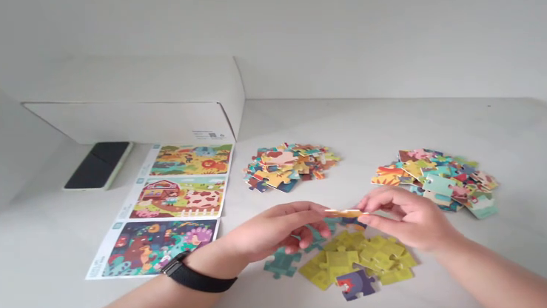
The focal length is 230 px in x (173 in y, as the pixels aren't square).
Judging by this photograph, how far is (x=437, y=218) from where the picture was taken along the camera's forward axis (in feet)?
0.77

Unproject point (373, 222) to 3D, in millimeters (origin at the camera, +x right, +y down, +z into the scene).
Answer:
(125, 111, 261)

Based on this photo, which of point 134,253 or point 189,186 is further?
point 189,186

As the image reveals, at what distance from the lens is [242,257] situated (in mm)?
257

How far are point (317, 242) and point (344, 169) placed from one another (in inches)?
8.28

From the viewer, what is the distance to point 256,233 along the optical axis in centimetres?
25.7

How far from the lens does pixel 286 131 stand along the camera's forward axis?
0.60m

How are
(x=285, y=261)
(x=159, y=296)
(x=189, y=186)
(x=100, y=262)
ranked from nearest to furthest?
(x=159, y=296) < (x=285, y=261) < (x=100, y=262) < (x=189, y=186)

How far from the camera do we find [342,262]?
0.30 metres

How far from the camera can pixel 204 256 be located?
0.25 m

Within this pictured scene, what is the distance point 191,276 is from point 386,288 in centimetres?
26.5

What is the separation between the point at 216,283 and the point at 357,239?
225 millimetres

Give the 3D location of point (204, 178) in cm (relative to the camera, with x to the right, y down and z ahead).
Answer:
(-13.5, 6.8, 49.4)

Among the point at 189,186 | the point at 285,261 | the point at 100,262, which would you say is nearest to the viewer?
the point at 285,261

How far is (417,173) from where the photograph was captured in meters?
0.42

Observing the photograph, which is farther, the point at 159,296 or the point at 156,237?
the point at 156,237

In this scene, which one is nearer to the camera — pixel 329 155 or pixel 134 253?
pixel 134 253

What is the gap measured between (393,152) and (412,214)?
0.29 m

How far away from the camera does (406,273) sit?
280 mm

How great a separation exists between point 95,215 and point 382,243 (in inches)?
21.35

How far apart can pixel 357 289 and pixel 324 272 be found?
57 mm

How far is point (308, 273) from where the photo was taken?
11.85 inches

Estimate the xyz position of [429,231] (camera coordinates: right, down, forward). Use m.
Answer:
(0.183, 0.116, 0.231)
